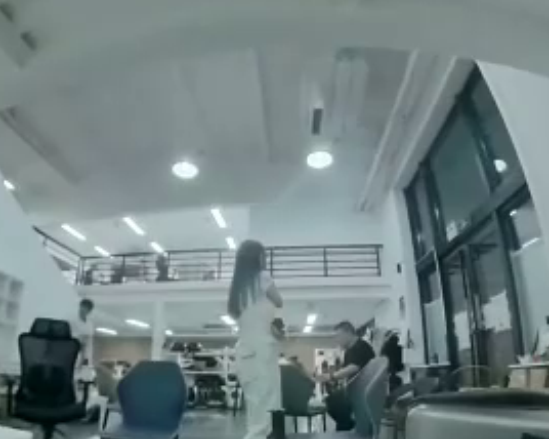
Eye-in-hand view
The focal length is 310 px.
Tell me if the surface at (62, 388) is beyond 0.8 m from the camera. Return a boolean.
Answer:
true
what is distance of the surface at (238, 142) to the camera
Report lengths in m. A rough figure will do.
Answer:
approx. 6.2 m
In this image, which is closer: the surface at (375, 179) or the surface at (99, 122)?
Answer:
the surface at (99, 122)
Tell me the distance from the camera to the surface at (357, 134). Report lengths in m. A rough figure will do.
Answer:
approx. 5.9 m
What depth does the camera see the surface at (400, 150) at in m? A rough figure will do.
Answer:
approx. 5.8 m
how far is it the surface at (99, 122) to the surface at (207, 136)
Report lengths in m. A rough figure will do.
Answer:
approx. 2.0 m
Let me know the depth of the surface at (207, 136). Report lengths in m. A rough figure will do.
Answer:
approx. 6.1 m
